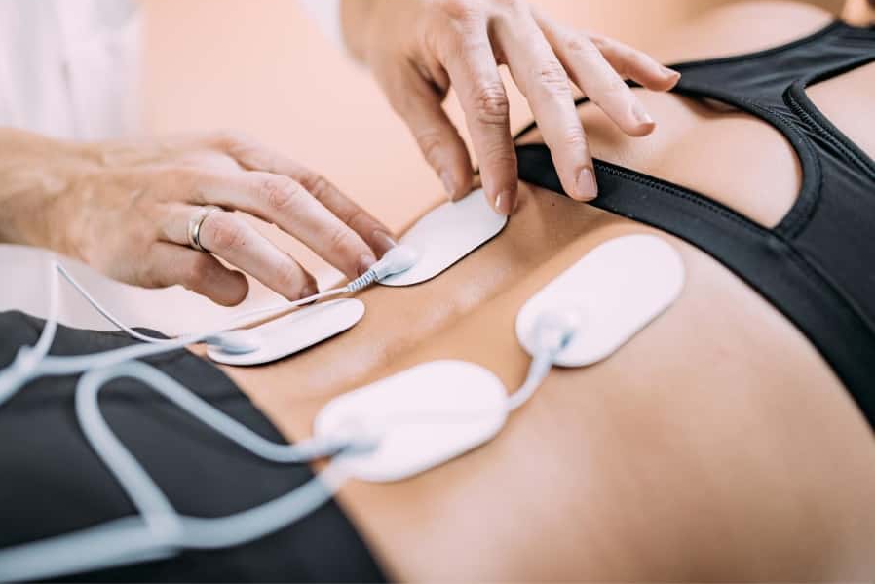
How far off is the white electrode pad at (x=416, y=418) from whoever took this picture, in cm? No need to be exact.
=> 42 centimeters
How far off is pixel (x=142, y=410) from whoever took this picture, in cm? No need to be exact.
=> 41 centimeters
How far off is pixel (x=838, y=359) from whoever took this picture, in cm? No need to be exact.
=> 45 centimeters
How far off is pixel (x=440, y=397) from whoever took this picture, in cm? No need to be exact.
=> 43 centimeters
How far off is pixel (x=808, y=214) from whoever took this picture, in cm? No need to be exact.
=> 47 centimeters
